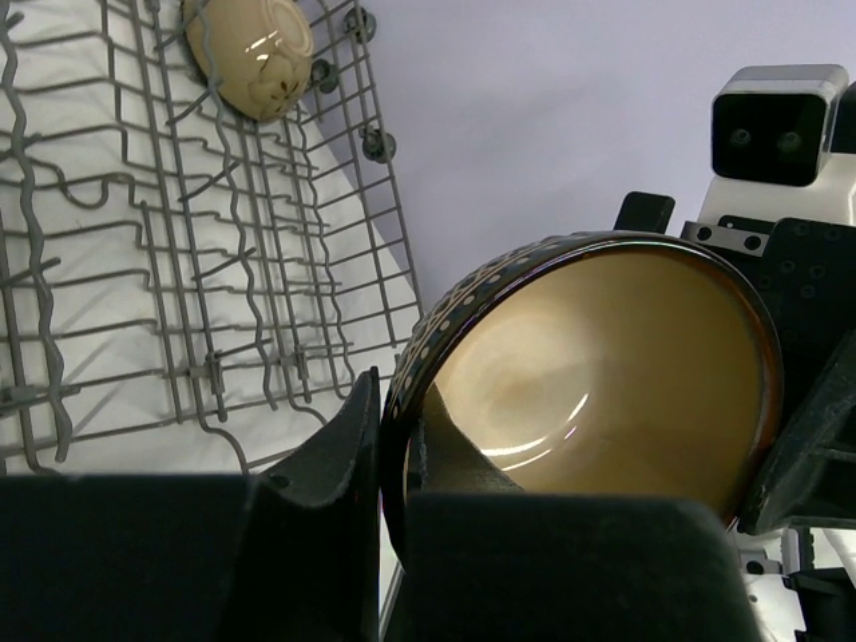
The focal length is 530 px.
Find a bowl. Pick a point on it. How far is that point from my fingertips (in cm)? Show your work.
Where the fingertips would meet: pixel (405, 386), depth ≈ 14.9 cm
Bowl: pixel (260, 39), depth ≈ 39.6 cm
Forward = object depth - fingertip depth = 39.6 - 14.9 = 24.7 cm
Right of the fingertips ≈ -12.1 cm
Down from the fingertips ≈ -23.5 cm
Straight-line distance = √(forward² + right² + down²) = √(24.7² + (-12.1)² + (-23.5)²) = 36.2 cm
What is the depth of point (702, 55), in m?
0.45
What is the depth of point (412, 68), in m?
0.52
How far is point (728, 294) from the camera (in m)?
0.14
